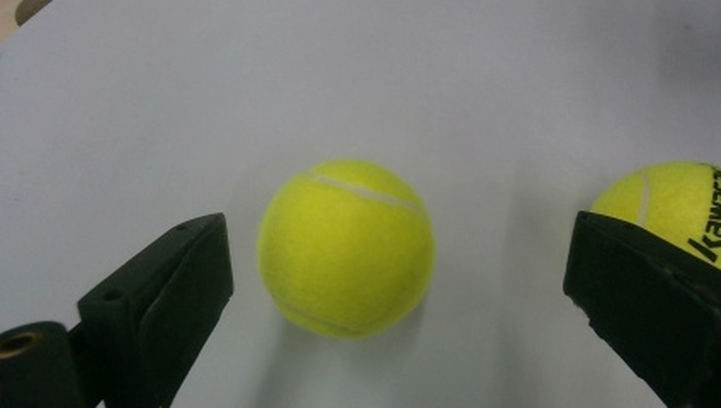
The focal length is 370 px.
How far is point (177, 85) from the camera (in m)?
0.203
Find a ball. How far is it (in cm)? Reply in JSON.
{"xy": [347, 247], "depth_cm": 11.3}
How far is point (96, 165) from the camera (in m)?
0.180
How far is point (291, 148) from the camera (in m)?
0.195
